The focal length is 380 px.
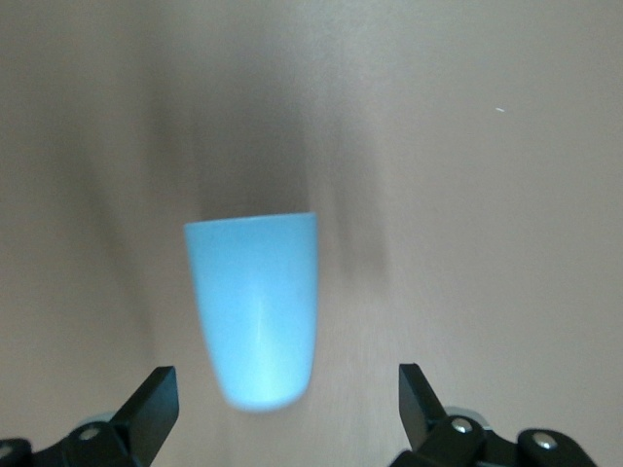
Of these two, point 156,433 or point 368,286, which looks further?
point 368,286

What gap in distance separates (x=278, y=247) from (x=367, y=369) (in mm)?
122

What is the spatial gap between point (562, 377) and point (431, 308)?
0.099 metres

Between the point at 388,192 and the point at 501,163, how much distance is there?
0.249ft

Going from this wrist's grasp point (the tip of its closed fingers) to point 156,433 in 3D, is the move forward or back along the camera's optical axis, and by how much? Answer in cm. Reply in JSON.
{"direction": "back", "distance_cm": 3.4}

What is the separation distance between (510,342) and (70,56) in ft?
1.148

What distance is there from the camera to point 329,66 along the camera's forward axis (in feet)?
0.809

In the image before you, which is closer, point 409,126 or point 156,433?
point 156,433

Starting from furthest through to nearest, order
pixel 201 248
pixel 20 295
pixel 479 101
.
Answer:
pixel 20 295 → pixel 479 101 → pixel 201 248

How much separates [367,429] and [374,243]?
0.128 m

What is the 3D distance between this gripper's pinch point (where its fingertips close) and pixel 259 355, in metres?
0.031

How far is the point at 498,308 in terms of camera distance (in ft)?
0.827

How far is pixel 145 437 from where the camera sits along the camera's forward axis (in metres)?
0.121

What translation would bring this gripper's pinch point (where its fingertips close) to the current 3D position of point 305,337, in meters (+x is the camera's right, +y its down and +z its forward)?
(0.006, -0.004, 0.041)

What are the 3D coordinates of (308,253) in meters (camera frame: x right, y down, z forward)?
(-0.003, 0.010, 0.213)

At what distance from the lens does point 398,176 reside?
0.249 meters

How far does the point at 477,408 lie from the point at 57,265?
0.305 metres

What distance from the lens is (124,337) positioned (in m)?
0.261

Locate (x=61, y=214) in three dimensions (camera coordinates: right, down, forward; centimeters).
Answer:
(-17.4, -1.4, 25.7)

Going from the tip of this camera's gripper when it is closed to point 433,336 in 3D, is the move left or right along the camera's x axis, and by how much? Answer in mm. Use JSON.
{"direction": "right", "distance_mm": 92}

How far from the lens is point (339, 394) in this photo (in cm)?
25.7

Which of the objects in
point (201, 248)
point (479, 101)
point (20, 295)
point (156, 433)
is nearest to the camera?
point (156, 433)

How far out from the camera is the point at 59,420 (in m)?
0.264

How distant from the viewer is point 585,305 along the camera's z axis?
0.819 feet

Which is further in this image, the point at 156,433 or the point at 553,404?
the point at 553,404

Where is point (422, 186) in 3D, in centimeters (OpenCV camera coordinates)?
(7.2, -3.2, 24.9)

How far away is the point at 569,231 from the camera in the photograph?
24.6 centimetres
